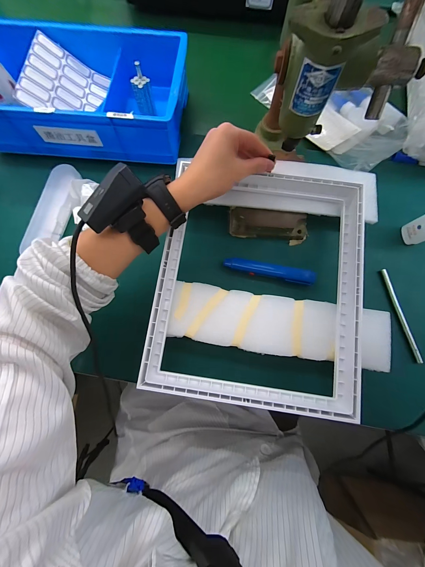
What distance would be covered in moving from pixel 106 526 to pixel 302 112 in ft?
1.398

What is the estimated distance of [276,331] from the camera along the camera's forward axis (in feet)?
1.070

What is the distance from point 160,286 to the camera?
12.34 inches

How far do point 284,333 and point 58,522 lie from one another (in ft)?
0.938

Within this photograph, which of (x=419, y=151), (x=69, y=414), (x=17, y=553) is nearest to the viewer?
(x=17, y=553)

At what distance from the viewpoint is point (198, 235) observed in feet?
1.289

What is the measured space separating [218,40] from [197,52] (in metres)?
0.044

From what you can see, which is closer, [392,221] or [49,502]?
[49,502]

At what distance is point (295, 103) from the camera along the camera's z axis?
22.3cm

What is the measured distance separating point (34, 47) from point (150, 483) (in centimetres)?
70.7

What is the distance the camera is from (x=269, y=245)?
1.295ft

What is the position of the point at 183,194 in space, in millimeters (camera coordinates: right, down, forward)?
(-34, -104, 269)

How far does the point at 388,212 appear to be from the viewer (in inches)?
15.88

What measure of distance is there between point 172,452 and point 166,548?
23.7 cm

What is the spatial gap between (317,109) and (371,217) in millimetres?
221

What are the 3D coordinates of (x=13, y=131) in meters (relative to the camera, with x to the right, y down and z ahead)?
(-0.323, -0.246, 0.374)

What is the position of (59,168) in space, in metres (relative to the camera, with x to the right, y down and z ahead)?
(-0.258, -0.194, 0.389)

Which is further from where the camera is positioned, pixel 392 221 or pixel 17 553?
pixel 392 221

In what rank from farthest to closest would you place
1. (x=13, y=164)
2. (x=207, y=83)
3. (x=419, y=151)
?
(x=207, y=83)
(x=13, y=164)
(x=419, y=151)

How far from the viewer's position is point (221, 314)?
334mm

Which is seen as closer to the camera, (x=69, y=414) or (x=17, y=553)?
(x=17, y=553)

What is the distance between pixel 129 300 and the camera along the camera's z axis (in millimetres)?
383

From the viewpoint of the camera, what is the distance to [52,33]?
1.293 feet
